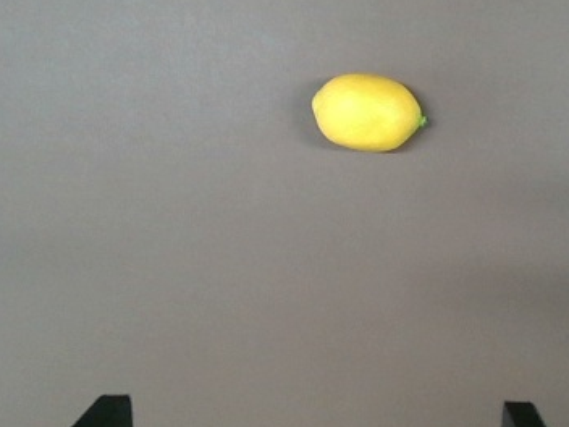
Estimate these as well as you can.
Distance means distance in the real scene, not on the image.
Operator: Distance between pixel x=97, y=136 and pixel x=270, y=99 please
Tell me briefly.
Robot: Best guess: 161 millimetres.
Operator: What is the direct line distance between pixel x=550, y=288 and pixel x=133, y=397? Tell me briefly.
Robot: That's roughly 402 millimetres.
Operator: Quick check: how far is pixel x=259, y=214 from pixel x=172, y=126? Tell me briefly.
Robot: Looks like 110 millimetres.
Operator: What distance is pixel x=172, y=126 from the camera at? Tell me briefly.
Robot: Around 571 millimetres.
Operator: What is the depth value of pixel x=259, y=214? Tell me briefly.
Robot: I'd estimate 571 millimetres.
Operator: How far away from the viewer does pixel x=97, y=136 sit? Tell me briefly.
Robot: 584 millimetres or so.
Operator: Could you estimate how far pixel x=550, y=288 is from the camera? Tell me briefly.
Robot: Maybe 537 millimetres.
